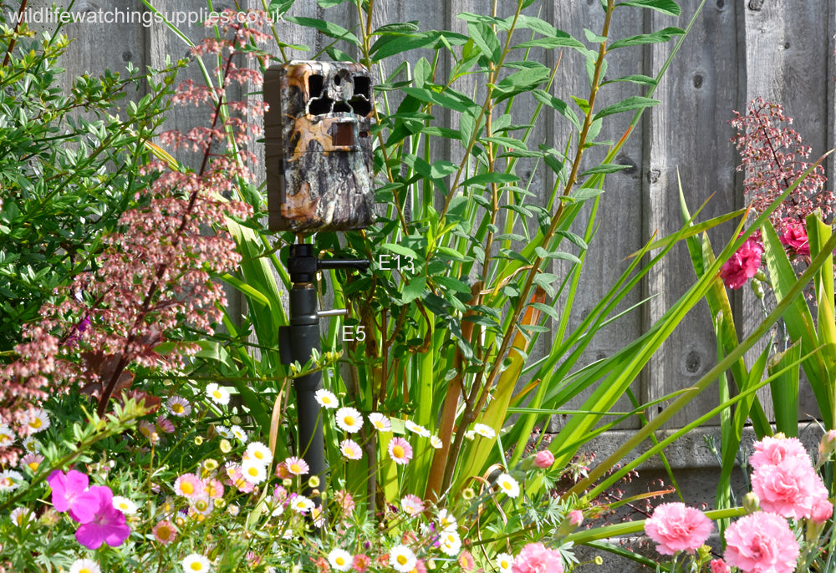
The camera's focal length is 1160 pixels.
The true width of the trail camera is 0.083 m.
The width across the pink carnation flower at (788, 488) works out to 0.051 m.
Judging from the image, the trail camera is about 0.134 m long.
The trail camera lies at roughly 0.933 m from the camera.
